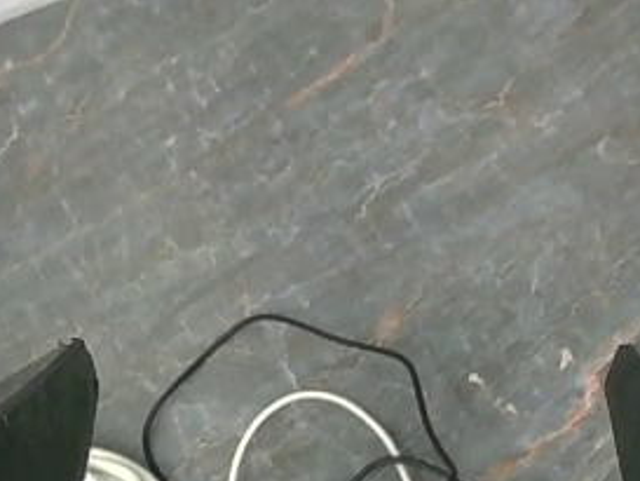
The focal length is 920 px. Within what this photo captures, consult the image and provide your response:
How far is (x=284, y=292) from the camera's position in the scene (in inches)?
20.95

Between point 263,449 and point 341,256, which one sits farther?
point 341,256

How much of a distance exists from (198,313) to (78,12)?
0.885 ft

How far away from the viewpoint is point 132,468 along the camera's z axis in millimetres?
492

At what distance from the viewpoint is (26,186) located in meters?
0.621

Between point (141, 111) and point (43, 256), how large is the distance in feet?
0.380

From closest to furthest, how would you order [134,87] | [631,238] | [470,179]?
[631,238] → [470,179] → [134,87]

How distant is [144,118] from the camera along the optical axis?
2.024ft

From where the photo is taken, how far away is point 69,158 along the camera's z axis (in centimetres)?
62.1

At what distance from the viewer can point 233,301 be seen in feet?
1.768

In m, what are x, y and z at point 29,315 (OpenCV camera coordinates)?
(-0.180, 0.046, 0.576)

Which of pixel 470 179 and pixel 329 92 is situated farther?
pixel 329 92

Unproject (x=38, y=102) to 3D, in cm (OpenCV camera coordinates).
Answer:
(-19.7, -9.7, 65.2)

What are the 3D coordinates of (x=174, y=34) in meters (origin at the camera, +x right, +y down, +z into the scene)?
(-0.100, -0.143, 0.641)

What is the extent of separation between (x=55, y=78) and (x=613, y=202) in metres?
0.394

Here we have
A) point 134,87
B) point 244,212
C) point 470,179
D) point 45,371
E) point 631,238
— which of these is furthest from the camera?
point 134,87

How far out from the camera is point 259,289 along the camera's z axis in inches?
21.16

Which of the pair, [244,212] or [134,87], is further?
[134,87]

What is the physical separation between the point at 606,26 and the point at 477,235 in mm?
156

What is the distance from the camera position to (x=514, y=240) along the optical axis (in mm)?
505

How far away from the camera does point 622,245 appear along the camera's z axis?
485 millimetres

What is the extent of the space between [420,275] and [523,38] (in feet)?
0.545

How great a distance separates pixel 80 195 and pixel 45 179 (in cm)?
3.3
